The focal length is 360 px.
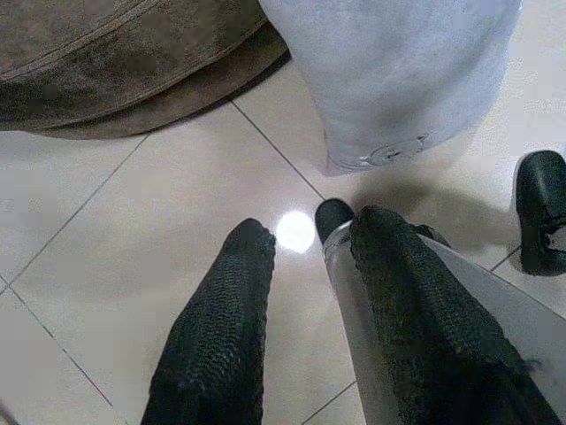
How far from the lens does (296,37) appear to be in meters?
0.286

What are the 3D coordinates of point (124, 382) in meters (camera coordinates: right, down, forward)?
(-0.302, 0.326, 0.681)

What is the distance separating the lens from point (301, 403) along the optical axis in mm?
631

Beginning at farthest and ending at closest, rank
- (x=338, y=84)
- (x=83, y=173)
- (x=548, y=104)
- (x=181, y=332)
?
(x=83, y=173)
(x=548, y=104)
(x=338, y=84)
(x=181, y=332)

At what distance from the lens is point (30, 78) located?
298 millimetres

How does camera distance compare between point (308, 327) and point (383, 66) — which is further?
point (308, 327)

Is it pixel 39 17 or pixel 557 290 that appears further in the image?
pixel 557 290

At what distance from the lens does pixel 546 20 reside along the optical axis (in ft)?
1.775

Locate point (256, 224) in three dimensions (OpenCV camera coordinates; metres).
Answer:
(-0.007, 0.003, 0.097)

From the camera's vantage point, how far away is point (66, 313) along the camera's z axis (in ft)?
2.256

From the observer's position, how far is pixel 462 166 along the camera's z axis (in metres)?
0.580

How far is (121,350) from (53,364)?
15.0cm

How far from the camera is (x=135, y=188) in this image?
2.113ft

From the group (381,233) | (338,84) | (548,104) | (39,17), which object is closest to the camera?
(381,233)

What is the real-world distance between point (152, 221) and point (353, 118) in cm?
42.1

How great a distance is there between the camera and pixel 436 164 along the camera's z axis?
1.919 feet

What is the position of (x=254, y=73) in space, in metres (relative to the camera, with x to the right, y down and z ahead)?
(-0.041, -0.202, 0.521)

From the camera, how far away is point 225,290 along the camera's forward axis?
0.068 meters

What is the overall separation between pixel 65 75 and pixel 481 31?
0.371 metres

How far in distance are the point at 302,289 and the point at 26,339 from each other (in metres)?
0.559

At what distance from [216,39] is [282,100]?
26.0 cm

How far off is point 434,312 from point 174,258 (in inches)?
24.81
